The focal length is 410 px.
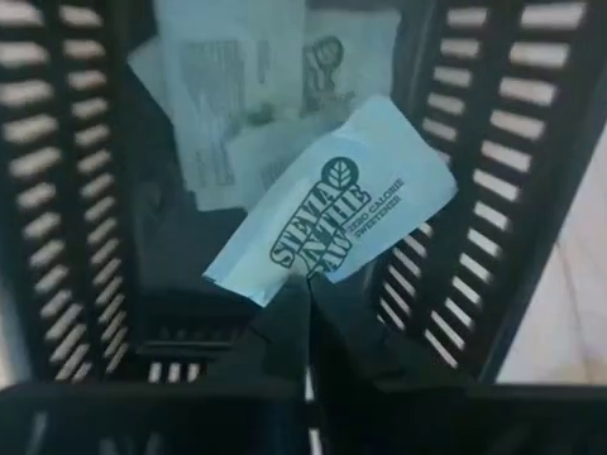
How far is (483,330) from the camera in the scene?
10.4cm

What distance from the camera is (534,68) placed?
8.7cm

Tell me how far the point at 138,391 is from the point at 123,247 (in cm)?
10.2

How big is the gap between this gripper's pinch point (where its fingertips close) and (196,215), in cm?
4.7

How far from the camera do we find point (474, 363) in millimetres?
108

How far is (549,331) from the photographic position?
0.179m

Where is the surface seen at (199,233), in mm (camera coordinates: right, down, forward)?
(-34, 2, 134)

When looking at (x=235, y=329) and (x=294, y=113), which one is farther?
(x=235, y=329)

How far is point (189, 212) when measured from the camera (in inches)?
5.14

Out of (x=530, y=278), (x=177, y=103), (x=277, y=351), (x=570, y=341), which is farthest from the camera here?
(x=570, y=341)

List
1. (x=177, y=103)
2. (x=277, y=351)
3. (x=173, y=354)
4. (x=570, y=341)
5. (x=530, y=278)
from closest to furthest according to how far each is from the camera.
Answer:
(x=277, y=351), (x=530, y=278), (x=177, y=103), (x=173, y=354), (x=570, y=341)

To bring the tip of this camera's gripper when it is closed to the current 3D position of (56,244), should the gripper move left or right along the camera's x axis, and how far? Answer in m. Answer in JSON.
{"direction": "left", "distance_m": 0.058}

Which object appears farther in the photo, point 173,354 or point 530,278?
point 173,354

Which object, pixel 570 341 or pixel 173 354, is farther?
pixel 570 341

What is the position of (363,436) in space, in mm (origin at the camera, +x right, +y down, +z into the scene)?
(9, 33, 65)

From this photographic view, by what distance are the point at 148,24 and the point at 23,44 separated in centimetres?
3.8

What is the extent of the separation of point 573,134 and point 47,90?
0.104 m

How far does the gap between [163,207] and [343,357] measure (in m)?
0.080

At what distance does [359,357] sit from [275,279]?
5.2cm

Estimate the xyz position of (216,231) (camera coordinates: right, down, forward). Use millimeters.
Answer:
(-29, 1, 135)

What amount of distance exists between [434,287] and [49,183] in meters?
0.102

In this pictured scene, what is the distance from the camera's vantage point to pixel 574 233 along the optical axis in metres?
0.158

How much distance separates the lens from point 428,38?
0.116 m

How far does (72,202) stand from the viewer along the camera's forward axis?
0.096 metres

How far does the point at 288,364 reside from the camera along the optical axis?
0.206ft

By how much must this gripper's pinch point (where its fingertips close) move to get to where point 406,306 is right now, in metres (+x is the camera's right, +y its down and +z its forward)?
(0.032, 0.006, 0.024)

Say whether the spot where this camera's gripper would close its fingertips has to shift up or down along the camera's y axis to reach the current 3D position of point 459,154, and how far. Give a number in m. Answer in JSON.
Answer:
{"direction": "up", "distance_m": 0.037}
